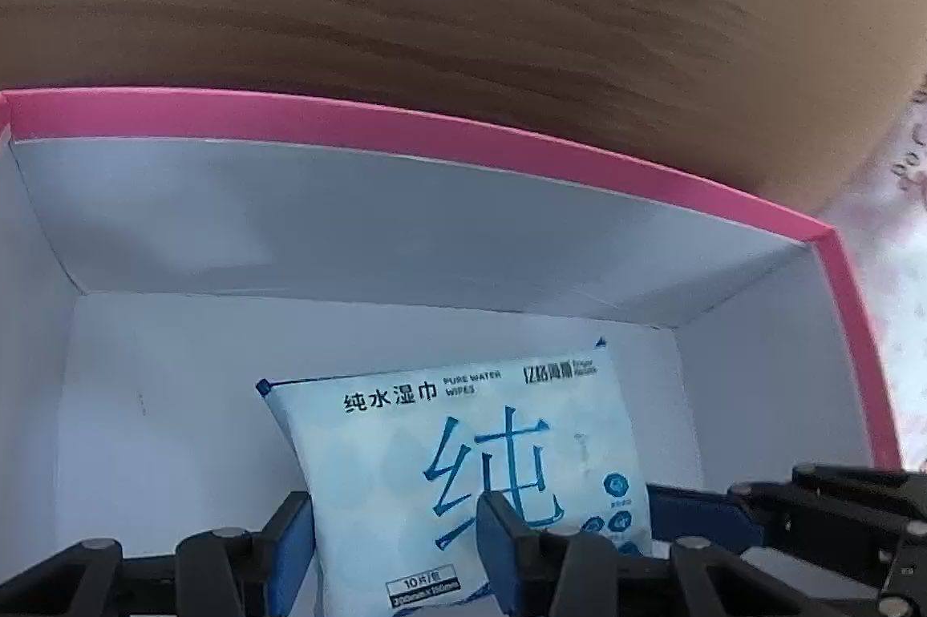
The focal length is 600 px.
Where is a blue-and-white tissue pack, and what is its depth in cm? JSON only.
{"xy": [398, 455], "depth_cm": 15.5}
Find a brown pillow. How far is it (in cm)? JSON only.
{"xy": [669, 18], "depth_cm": 14.7}
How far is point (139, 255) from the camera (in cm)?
18.9
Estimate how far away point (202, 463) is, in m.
0.206
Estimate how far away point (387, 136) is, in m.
0.148
